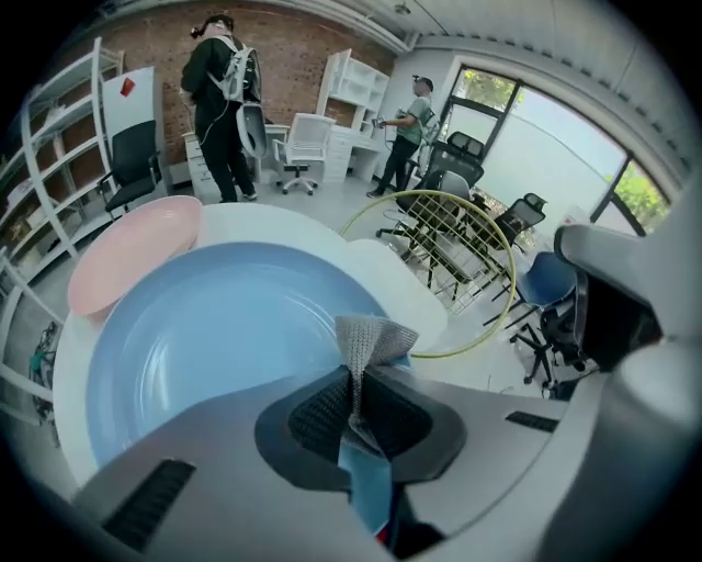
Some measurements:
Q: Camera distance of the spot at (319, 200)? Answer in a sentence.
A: The z-distance from the camera to the spot at (319, 200) is 1.80 meters.
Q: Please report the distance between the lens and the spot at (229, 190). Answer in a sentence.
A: The range from the camera to the spot at (229, 190) is 1.28 meters.
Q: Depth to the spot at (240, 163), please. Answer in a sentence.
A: In this image, the depth of the spot at (240, 163) is roughly 1.24 meters.
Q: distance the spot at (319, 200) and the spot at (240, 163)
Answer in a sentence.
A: Between the spot at (319, 200) and the spot at (240, 163), the distance is 0.94 meters.
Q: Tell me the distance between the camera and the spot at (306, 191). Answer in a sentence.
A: Relative to the camera, the spot at (306, 191) sits at a depth of 1.88 meters.
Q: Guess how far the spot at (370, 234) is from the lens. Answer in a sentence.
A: Seen from the camera, the spot at (370, 234) lies at a depth of 1.59 meters.
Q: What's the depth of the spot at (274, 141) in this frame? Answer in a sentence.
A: From the viewpoint of this photo, the spot at (274, 141) is 1.37 meters away.
